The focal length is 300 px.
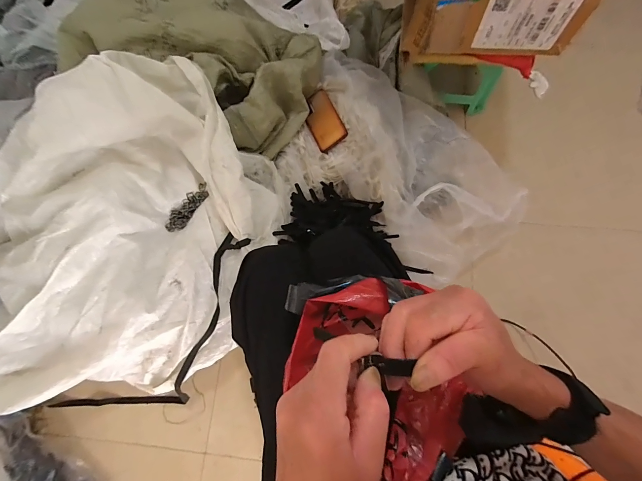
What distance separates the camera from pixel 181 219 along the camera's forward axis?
66.9cm

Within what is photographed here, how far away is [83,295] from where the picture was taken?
587 mm

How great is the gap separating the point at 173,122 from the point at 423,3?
54.4 centimetres

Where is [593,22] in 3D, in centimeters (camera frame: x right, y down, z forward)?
(89.1, -71.2, 97.1)

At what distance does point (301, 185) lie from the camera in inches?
28.65

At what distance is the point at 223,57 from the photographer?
650mm

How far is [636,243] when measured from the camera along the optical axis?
2.510 ft

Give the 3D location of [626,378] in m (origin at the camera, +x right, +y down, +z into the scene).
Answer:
(0.750, 0.338, 0.729)

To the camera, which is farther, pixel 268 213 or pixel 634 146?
pixel 634 146

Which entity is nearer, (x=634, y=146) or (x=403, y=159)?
(x=403, y=159)

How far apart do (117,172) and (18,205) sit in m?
0.225

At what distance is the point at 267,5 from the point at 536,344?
3.525ft

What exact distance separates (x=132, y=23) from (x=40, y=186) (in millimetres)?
412

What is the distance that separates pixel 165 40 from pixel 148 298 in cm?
55.7

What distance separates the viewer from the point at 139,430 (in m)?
0.684

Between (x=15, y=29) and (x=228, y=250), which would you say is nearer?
(x=228, y=250)

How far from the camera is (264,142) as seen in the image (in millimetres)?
709

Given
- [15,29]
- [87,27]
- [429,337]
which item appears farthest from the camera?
[15,29]

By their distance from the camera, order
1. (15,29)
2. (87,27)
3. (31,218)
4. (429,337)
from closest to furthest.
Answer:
(429,337)
(31,218)
(87,27)
(15,29)

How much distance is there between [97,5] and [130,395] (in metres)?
0.893

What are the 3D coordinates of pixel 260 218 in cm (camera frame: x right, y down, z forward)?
(-13.4, -4.9, 65.3)

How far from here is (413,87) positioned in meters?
0.762

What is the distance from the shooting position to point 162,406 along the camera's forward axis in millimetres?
694
